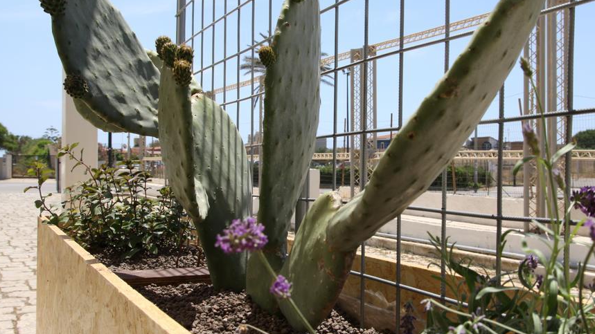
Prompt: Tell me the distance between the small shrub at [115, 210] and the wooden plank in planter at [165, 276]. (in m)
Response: My estimate is 0.42 meters.

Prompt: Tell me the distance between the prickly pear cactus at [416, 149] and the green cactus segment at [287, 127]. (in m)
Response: My estimate is 0.39 meters.

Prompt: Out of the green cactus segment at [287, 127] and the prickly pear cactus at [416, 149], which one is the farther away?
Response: The green cactus segment, it's more distant.

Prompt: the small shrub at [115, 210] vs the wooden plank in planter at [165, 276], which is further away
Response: The small shrub, it's more distant.

